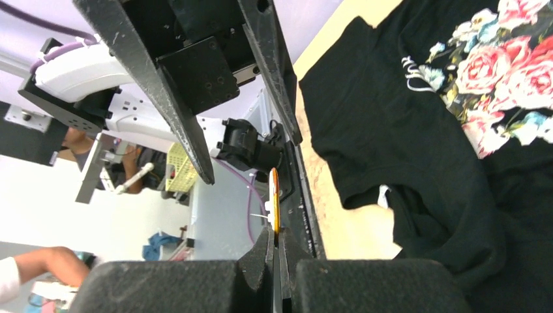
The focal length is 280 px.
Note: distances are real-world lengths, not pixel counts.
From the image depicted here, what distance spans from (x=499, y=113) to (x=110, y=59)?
1.479 ft

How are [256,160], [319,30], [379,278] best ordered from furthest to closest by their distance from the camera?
[319,30] > [256,160] > [379,278]

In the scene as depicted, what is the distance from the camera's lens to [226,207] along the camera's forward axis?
789 mm

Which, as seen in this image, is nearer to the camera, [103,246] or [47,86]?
[47,86]

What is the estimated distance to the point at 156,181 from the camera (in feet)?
6.01

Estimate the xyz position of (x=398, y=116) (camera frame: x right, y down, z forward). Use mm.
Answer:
(152, -57, 368)

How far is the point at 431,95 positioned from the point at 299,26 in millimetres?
456

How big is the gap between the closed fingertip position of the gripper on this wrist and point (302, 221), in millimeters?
372

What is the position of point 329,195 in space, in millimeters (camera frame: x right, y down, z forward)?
(81, 59, 477)

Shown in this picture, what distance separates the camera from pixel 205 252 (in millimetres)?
811

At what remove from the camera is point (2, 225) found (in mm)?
2312

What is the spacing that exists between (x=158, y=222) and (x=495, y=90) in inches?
123.30

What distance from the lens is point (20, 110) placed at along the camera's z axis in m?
1.05

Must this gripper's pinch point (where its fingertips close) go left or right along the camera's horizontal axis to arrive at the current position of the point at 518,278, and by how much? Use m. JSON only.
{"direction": "right", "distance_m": 0.198}

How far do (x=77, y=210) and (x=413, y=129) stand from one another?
3.12m

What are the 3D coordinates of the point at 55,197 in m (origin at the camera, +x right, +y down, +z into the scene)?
(-2.071, 0.340, 2.564)

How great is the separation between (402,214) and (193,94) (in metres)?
0.26

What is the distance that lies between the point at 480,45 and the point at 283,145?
1.307 feet

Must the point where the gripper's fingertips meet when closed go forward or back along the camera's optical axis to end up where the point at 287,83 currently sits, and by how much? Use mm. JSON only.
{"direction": "forward", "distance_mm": 43}

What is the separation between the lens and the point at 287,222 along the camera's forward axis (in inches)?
21.54

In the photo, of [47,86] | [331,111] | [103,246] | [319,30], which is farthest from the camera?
[103,246]

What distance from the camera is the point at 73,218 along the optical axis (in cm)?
258.2

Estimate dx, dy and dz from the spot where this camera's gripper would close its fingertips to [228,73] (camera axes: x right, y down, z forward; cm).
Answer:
(-3.6, -9.9, 5.8)

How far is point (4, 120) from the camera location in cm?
103.0

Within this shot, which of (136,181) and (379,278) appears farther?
(136,181)

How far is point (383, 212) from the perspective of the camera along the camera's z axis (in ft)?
1.24

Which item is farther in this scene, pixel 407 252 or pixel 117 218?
pixel 117 218
